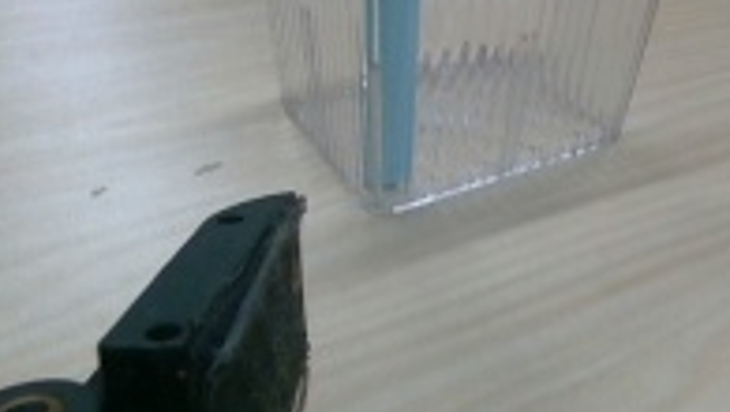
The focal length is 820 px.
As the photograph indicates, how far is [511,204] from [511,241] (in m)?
0.018

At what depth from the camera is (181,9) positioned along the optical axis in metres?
0.365

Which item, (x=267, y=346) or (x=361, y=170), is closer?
(x=267, y=346)

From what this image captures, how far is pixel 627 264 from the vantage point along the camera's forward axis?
22.8 centimetres

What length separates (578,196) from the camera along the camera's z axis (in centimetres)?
25.4

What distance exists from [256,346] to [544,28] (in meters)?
0.169

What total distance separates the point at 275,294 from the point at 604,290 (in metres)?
0.149

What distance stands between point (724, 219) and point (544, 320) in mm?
78

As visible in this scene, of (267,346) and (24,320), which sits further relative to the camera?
(24,320)

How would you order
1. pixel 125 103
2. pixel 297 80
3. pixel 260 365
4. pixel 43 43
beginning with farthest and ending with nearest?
pixel 43 43 > pixel 125 103 > pixel 297 80 > pixel 260 365

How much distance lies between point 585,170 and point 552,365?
0.089 metres

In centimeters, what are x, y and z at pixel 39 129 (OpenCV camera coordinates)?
(-10.7, -2.6, 28.5)

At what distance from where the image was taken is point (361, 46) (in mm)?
215

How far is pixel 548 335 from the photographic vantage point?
0.676 ft

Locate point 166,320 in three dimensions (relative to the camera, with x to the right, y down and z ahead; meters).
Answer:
(-0.017, 0.010, 0.074)

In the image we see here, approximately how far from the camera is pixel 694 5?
375mm

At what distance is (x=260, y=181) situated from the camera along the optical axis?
0.260 meters

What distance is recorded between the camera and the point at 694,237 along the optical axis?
0.777 feet

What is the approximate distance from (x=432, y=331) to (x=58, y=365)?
89mm

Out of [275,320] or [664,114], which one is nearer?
[275,320]

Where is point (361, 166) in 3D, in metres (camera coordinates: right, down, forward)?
(0.000, -0.012, 0.242)

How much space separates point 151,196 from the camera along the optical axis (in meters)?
0.254

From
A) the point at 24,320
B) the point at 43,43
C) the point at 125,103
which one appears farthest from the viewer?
the point at 43,43
